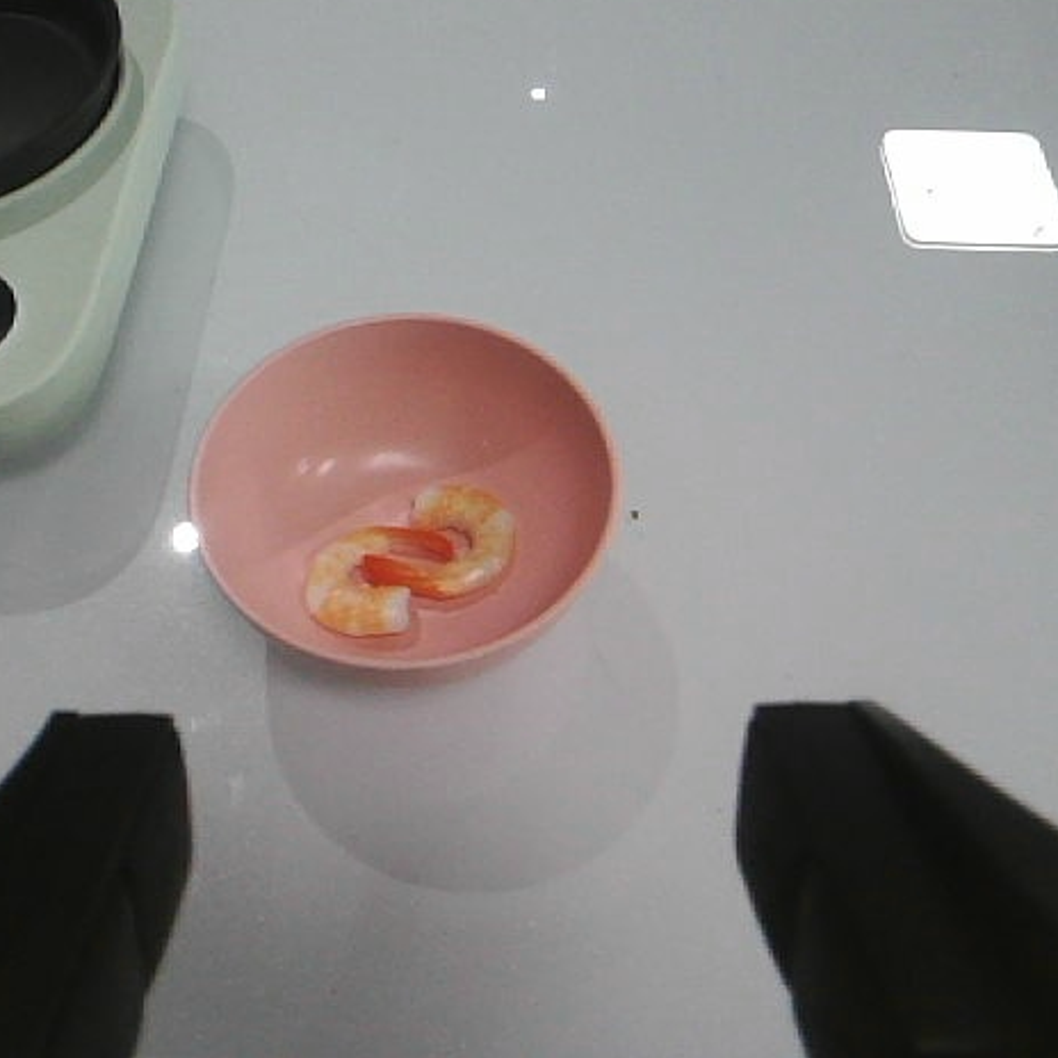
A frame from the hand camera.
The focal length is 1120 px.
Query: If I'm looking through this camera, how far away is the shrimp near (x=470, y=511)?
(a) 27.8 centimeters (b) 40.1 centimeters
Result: (b) 40.1 centimeters
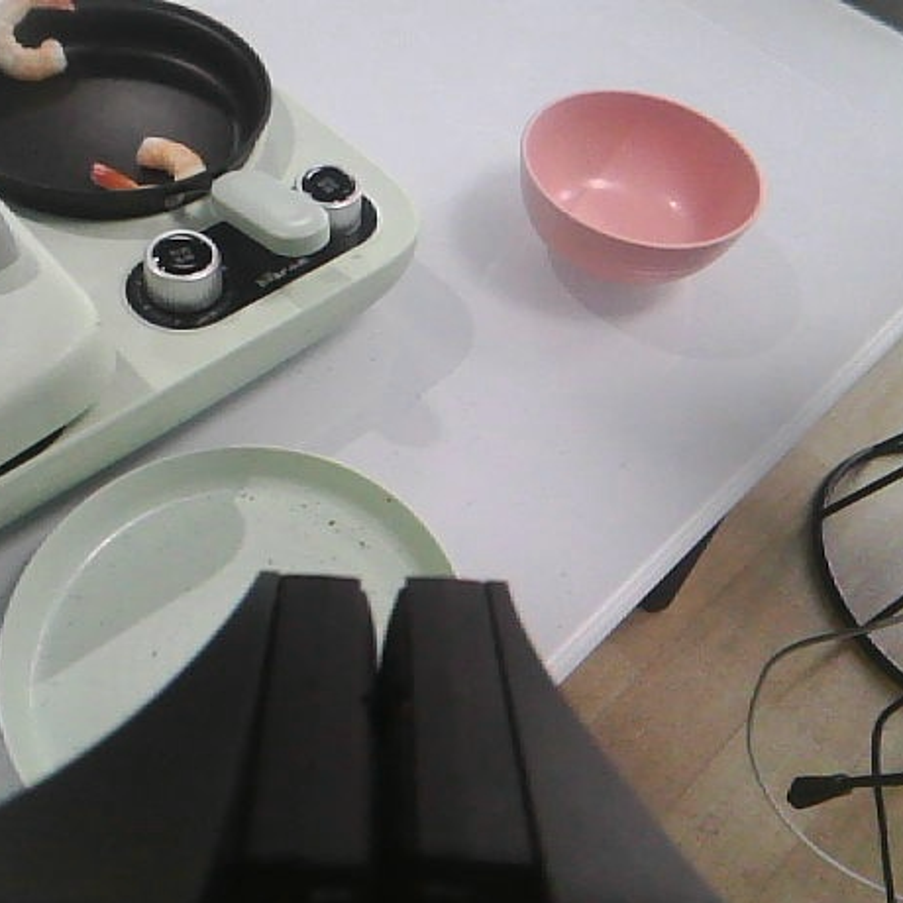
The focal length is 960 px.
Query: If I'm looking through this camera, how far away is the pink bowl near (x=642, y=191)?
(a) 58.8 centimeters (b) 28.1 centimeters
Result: (a) 58.8 centimeters
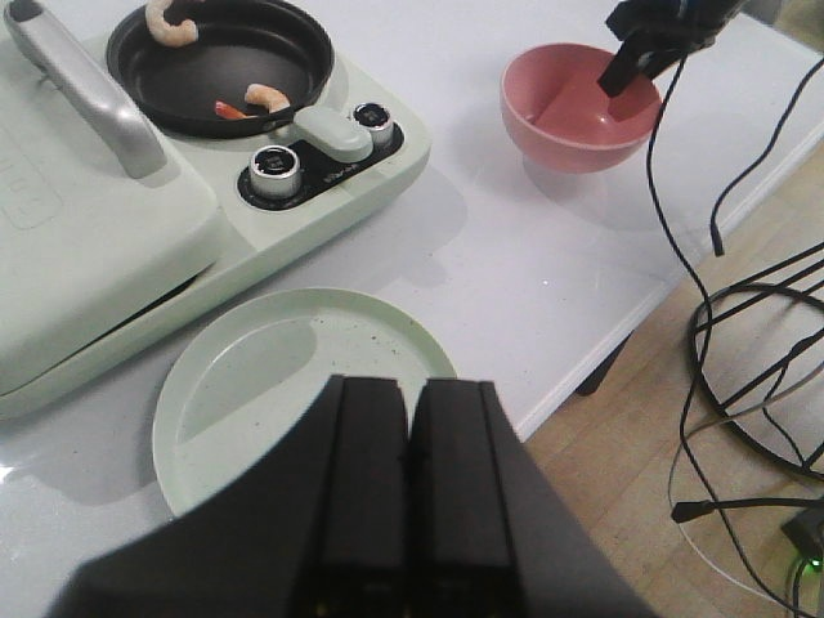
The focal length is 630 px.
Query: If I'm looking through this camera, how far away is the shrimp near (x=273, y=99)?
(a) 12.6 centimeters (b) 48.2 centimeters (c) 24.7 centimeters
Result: (b) 48.2 centimeters
